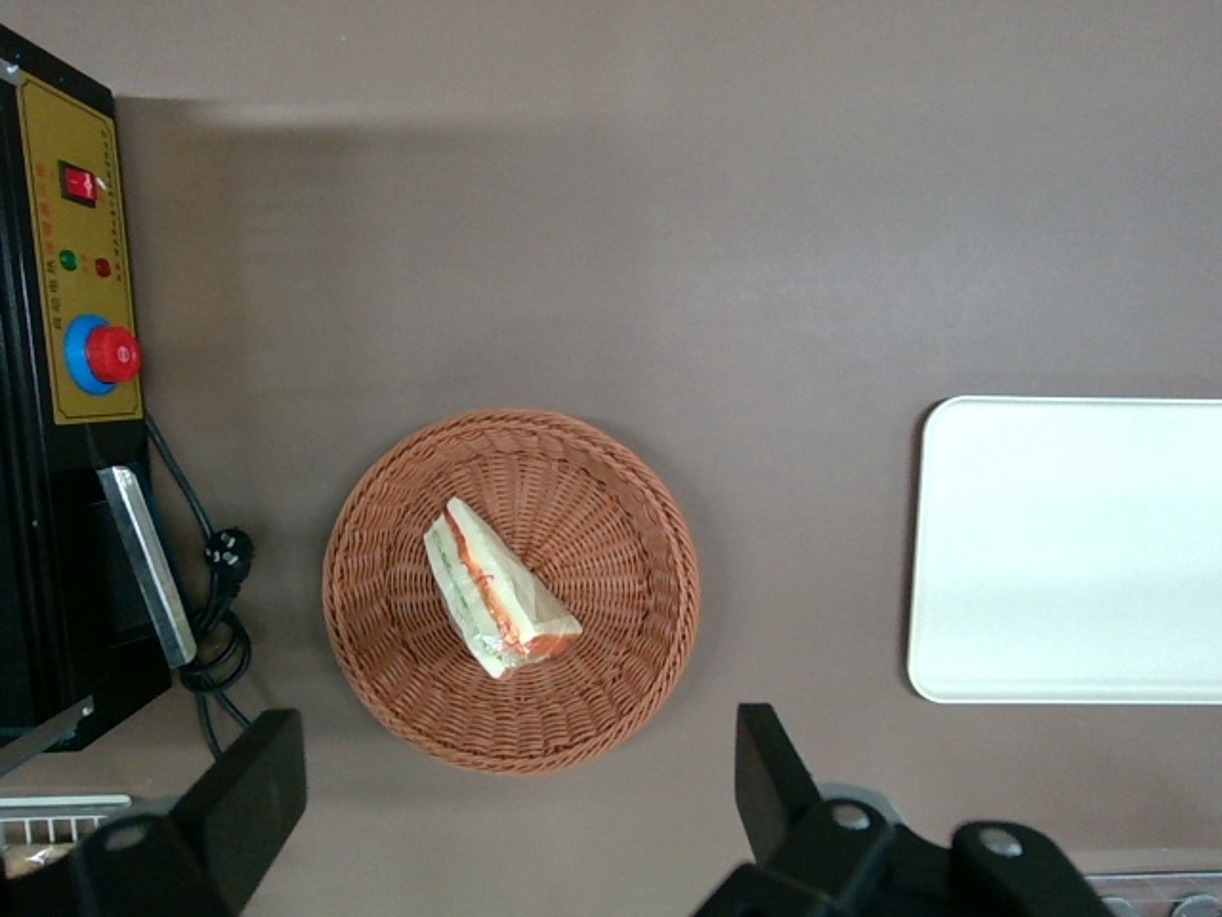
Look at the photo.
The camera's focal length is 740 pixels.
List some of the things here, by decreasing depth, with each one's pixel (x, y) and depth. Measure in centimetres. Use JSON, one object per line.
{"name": "white wire basket", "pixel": [39, 820], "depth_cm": 65.1}
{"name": "white rectangular tray", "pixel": [1068, 551], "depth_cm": 62.9}
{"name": "round brown wicker basket", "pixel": [579, 507], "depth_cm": 61.1}
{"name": "wrapped sandwich", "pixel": [503, 612], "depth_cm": 52.1}
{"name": "black yellow control box", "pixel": [75, 627], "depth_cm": 51.3}

